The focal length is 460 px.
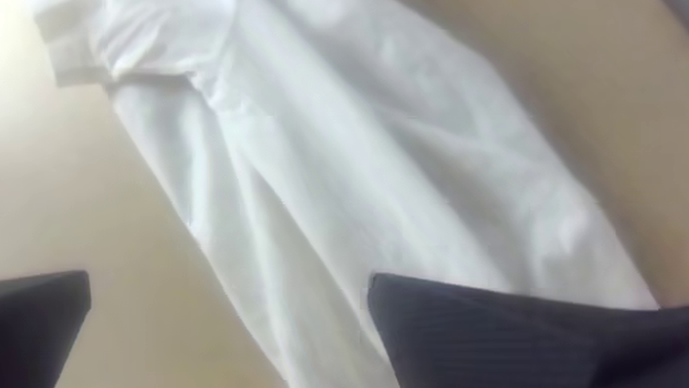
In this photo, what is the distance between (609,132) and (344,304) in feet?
0.623

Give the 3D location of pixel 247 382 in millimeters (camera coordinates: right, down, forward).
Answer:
(-47, 100, 225)

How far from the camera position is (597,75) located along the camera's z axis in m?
0.256

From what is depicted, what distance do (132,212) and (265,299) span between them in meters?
0.098

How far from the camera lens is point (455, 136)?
0.670ft

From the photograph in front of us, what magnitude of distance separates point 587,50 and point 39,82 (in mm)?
385

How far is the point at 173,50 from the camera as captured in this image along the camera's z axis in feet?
0.750

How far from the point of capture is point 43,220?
0.248m

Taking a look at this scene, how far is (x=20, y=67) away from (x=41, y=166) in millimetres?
94

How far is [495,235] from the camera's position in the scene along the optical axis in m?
0.186

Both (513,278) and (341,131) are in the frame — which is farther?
(341,131)

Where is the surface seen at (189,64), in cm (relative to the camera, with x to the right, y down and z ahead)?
(-8.1, -7.0, 22.9)

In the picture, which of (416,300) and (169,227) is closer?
(416,300)

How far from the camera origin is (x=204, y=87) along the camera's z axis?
23.0cm

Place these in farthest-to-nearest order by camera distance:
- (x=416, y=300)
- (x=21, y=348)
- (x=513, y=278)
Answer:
(x=513, y=278)
(x=416, y=300)
(x=21, y=348)

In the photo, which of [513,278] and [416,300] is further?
[513,278]

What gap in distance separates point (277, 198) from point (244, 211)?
2.3 cm

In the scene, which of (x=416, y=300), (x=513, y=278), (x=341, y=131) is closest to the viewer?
(x=416, y=300)

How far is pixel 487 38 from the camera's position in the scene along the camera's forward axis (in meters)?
0.264

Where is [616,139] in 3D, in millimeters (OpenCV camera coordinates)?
(172, -30, 247)

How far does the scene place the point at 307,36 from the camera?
0.221m

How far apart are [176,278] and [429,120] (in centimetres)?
15.7

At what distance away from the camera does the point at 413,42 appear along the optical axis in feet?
0.732
